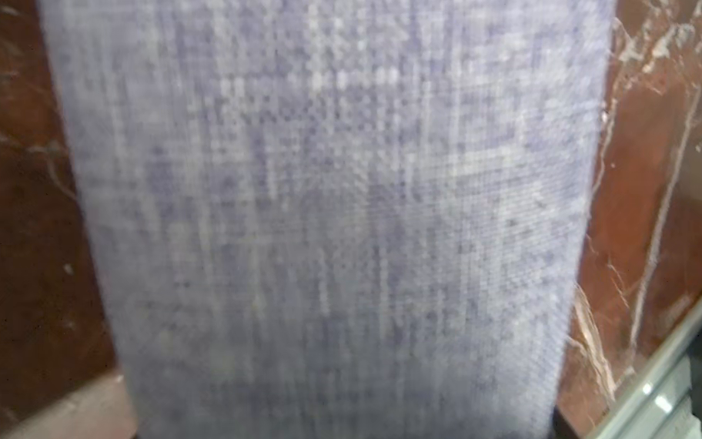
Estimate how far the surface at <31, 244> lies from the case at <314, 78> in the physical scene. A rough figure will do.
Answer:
approximately 7cm
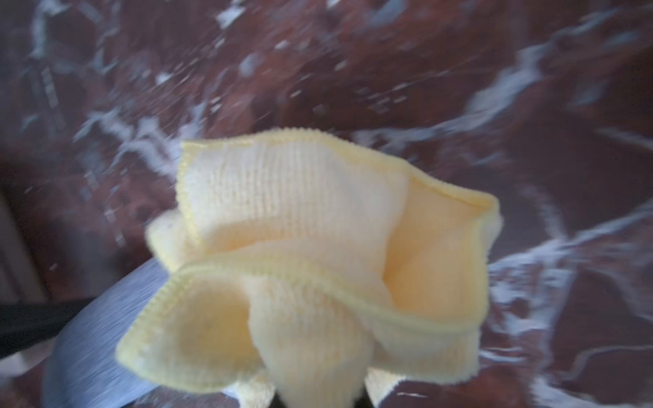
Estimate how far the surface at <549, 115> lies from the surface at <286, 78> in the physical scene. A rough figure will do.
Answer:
approximately 13cm
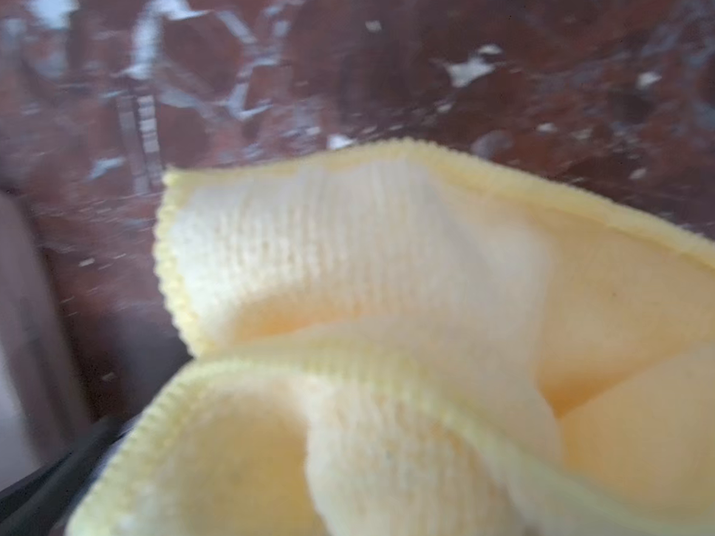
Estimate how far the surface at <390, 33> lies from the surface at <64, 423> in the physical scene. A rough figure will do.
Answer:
approximately 24cm
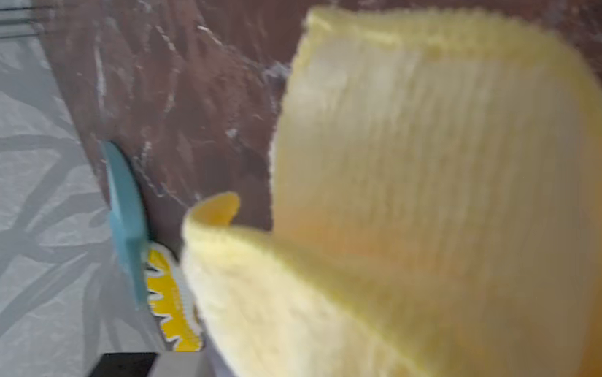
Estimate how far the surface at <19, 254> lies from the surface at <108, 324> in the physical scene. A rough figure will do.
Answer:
approximately 15cm
